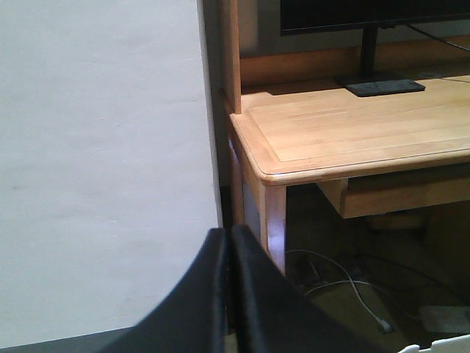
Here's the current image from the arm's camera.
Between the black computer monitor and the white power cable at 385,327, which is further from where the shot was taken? The white power cable
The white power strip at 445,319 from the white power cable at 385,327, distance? 7.8 inches
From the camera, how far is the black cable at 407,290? 49.7 inches
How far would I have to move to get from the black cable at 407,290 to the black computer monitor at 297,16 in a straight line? 39.3 inches
